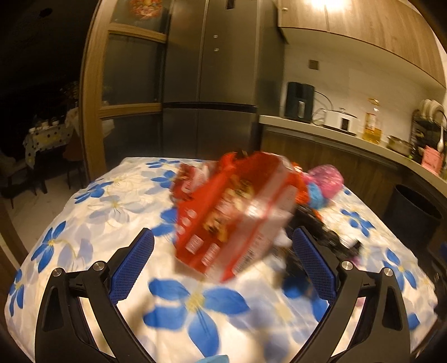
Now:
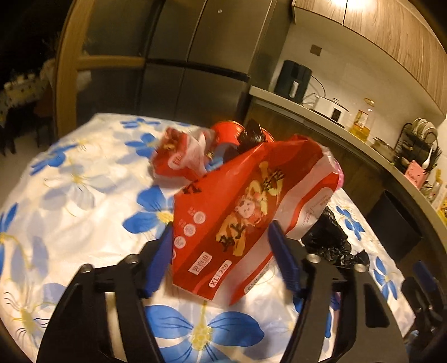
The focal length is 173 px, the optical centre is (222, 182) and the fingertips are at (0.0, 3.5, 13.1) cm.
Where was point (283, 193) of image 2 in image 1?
[254, 195]
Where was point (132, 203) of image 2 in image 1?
[157, 218]
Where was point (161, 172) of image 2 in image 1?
[178, 196]
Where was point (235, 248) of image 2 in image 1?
[219, 235]
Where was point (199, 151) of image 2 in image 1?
[203, 177]
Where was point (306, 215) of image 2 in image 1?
[278, 210]
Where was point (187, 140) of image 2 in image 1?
[194, 171]
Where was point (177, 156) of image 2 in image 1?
[187, 183]
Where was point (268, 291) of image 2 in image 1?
[258, 276]
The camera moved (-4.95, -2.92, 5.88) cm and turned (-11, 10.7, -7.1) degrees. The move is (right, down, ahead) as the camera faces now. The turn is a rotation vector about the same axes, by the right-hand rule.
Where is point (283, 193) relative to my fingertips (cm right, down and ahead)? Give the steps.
In image 1: (254, 195)
Lens distortion: small
With the camera's turn undone = (254, 195) rotated by (11, -10.7, 7.1) degrees = (222, 164)
Parallax in x = 222 - 283 = -61 px
Pixels from centre = 222 - 222 = 0 px
Depth = (focal length * move right - pixels from centre * move ahead) / parallax = (173 * (-4.95) - 0 * 5.88) / (-61) = (-856.35 - 0) / (-61) = -856.35 / (-61) = 14.0 cm
Right of the camera: about 5.2 cm
Down from the camera: about 0.9 cm
From the fingertips = (right, down, depth) - fingertips = (5.2, 0.9, 14.0) - (0.0, 3.5, 13.1) = (5.2, -2.6, 0.9) cm
Is that point where the fingertips would close? no
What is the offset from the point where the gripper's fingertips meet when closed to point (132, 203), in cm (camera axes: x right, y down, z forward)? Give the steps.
In image 1: (157, 218)
Lens distortion: large, but it has little effect on this depth
With the camera's turn undone = (157, 218) rotated by (11, -10.7, 7.1) degrees = (116, 175)
Parallax in y = 175 - 203 = -28 px
Pixels from centre = 175 - 182 = -7 px
Depth = (focal length * move down - pixels from centre * move ahead) / parallax = (173 * (-2.92) - (-7) * 5.88) / (-28) = (-505.16 - (-41.16)) / (-28) = -464 / (-28) = 16.6 cm
Right of the camera: about -9.6 cm
Down from the camera: about 2.2 cm
From the fingertips = (right, down, depth) - fingertips = (-9.6, 2.2, 16.6) - (0.0, 3.5, 13.1) = (-9.6, -1.3, 3.5) cm
Is that point where the fingertips would close? no
